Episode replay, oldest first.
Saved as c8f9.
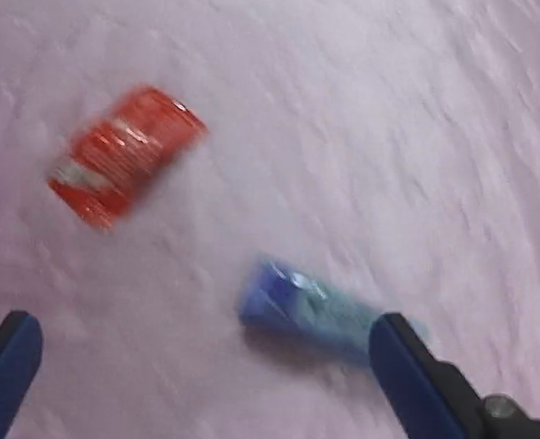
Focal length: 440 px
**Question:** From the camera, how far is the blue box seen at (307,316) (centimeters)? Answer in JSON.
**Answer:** {"answer_cm": 17.7}

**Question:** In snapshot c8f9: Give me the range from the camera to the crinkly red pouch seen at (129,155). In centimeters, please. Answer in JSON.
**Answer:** {"answer_cm": 23.2}

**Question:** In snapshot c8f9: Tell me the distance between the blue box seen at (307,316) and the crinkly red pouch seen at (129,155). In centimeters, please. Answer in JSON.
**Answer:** {"answer_cm": 13.2}

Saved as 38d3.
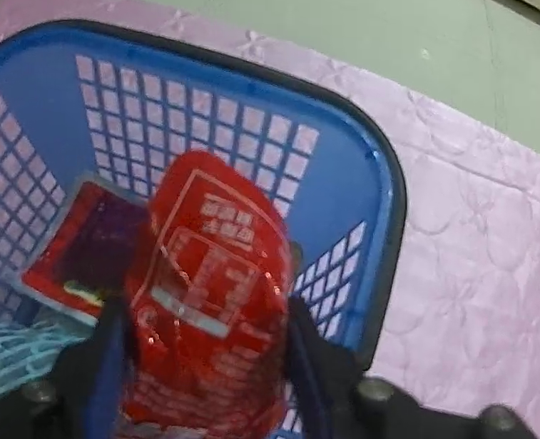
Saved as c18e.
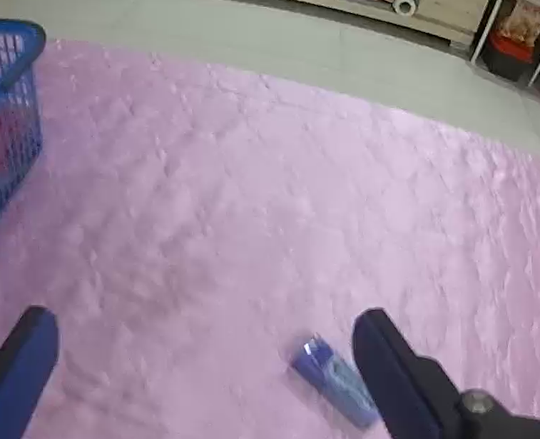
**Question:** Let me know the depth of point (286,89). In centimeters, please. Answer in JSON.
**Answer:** {"answer_cm": 51.3}

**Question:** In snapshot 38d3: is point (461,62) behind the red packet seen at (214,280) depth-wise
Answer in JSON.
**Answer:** {"answer": true}

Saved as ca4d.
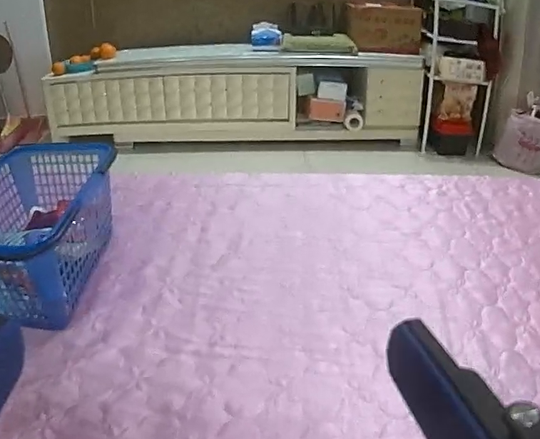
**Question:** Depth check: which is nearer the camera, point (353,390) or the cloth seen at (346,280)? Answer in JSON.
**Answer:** {"answer": "point (353,390)"}

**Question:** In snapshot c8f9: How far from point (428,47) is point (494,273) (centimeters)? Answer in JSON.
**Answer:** {"answer_cm": 16.1}

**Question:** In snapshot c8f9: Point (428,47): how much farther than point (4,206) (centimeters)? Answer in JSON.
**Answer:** {"answer_cm": 4.3}

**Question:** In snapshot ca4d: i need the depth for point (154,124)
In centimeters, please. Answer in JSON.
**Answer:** {"answer_cm": 186.7}

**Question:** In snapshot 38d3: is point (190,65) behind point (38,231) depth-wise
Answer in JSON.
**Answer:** {"answer": false}

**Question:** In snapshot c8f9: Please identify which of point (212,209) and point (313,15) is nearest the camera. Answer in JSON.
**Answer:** {"answer": "point (212,209)"}

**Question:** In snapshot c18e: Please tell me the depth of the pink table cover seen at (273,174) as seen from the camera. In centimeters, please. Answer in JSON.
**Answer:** {"answer_cm": 43.0}

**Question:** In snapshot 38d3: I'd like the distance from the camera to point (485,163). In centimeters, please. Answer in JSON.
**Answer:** {"answer_cm": 32.2}

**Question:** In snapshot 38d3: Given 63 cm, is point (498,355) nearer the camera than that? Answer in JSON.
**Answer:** {"answer": true}

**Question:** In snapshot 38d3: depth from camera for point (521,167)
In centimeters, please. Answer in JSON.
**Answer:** {"answer_cm": 32.7}

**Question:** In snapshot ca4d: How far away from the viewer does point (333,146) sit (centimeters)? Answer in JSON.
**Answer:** {"answer_cm": 197.1}

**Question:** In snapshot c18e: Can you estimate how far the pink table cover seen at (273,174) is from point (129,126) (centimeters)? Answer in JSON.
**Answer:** {"answer_cm": 16.2}

